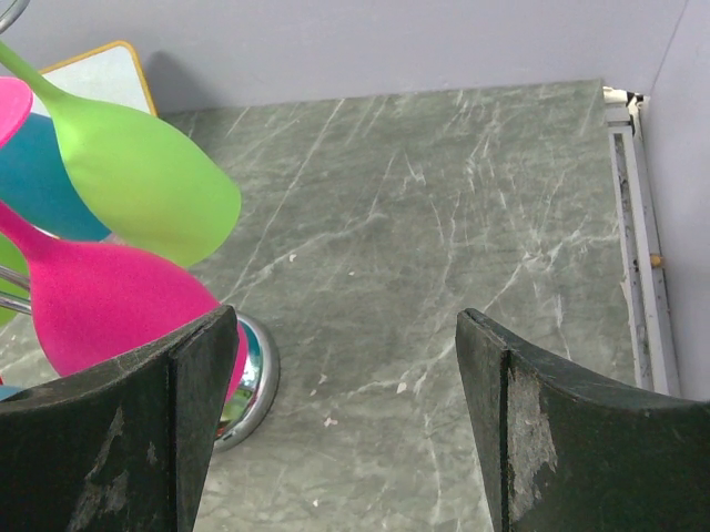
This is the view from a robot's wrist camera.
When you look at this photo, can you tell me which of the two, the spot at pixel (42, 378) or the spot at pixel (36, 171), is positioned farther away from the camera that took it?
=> The spot at pixel (42, 378), I'd say.
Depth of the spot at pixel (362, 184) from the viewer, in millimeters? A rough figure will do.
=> Approximately 526 mm.
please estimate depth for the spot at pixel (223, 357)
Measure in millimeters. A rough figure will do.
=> Approximately 135 mm.
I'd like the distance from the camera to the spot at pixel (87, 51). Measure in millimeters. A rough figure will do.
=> Maybe 608 mm.
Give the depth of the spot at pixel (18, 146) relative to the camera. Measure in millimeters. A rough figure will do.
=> 285 mm from the camera.
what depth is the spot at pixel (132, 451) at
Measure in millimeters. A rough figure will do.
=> Looks like 81 mm.
